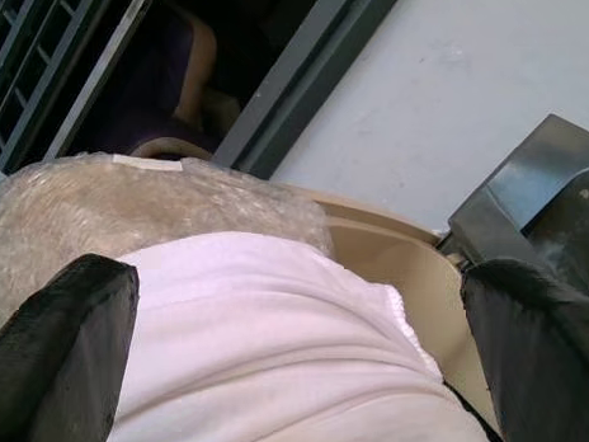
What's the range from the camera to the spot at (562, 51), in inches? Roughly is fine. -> Approx. 25 in.
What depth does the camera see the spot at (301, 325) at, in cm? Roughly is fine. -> Approx. 17 cm.
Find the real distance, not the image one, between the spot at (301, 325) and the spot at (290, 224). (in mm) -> Approx. 85 mm.
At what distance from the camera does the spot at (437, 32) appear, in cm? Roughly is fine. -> Approx. 72 cm.
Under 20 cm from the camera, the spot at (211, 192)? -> No.
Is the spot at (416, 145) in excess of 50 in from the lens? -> No.
